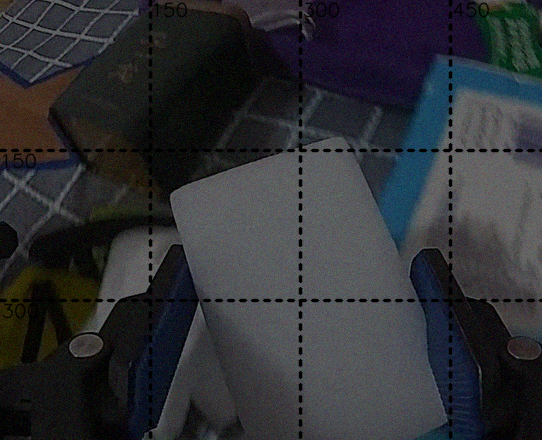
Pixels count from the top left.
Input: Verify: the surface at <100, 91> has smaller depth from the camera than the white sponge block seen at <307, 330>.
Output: no
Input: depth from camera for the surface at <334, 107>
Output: 29.8 centimeters
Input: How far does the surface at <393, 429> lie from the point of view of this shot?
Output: 10.3 centimeters
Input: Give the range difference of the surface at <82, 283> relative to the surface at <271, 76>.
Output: -8.9 centimeters
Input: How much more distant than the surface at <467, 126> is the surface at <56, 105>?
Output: 5.3 centimeters
